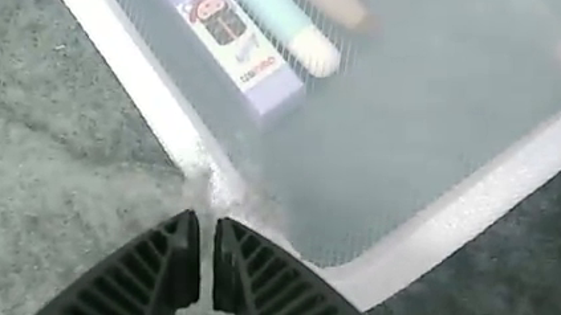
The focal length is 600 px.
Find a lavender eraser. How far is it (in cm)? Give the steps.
Position in the image: (271, 88)
Edges: (204, 46), (247, 14)
Span in pixels = √((247 − 204)² + (46 − 14)²) = 54 px
Real span ≈ 1.7 cm
Distance from the camera = focal length × real span / span in pixels = 600 × 1.7 / 54 = 18.9 cm
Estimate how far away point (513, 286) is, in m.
0.167
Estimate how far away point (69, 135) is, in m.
0.186
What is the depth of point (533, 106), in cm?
18.3
